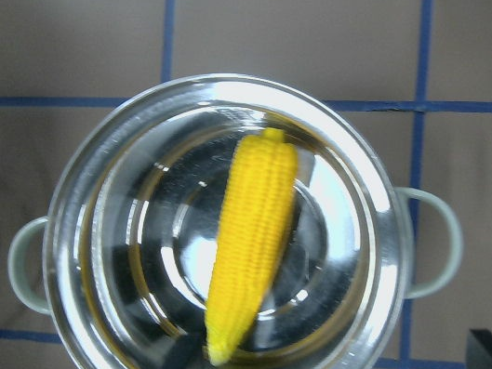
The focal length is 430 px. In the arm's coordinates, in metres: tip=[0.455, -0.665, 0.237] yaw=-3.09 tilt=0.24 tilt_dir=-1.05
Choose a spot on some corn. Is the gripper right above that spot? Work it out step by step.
Corn: at (252, 242)
Going straight down, the gripper lands at: (342, 286)
Offset right in the image ≈ -0.062 m
Offset up in the image ≈ 0.034 m
Image right, in the arm's axes = (cos(yaw), sin(yaw)) = (cos(-3.09), sin(-3.09)) = (-0.999, -0.052)
Image up, in the arm's axes = (-sin(yaw), cos(yaw)) = (0.052, -0.999)
Move = offset right × image right + offset up × image up = -0.062 × (-0.999, -0.052) + 0.034 × (0.052, -0.999) = (0.064, -0.031) m
Goal = tip + move = (0.455, -0.665) + (0.064, -0.031) = (0.519, -0.696) m
Distance to move = √(0.064² + (-0.031)²) = 0.071 m
Lined up (within 0.02 m)? 0.071 ≥ 0.02, so no
